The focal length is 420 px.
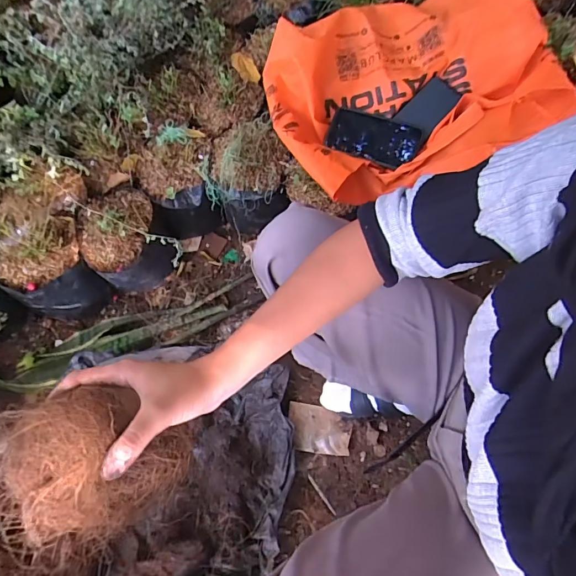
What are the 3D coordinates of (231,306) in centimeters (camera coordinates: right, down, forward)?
(-11.1, 3.5, 81.7)

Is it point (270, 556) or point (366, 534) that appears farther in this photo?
point (270, 556)

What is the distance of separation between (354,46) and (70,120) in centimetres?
51.8

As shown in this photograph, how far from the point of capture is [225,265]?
850mm

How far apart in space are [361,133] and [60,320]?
649 millimetres

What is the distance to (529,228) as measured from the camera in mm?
270

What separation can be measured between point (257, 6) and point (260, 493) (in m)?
0.910

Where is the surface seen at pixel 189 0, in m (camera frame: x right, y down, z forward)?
(-0.188, -0.551, 0.788)

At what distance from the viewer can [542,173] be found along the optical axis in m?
0.248

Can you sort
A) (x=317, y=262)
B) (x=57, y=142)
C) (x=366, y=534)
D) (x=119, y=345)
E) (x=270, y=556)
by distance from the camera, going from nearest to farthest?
(x=317, y=262) → (x=366, y=534) → (x=270, y=556) → (x=57, y=142) → (x=119, y=345)

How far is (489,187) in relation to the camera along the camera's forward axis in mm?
285

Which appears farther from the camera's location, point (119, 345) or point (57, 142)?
point (119, 345)

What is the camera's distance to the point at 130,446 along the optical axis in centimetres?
28.7

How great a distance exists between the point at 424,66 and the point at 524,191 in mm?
501

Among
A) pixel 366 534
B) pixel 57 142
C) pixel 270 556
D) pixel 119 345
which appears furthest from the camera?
pixel 119 345

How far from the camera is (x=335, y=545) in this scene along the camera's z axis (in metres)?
0.419

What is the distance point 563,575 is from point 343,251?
256 millimetres

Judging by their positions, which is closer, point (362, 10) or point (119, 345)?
point (362, 10)

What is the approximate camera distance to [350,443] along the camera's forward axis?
71.3 centimetres

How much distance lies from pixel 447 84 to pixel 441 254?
0.462m

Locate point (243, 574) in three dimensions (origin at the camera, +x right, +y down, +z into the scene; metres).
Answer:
(-0.067, 0.433, 0.637)

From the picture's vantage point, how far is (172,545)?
0.641 m

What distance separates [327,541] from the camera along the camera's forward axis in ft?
1.393
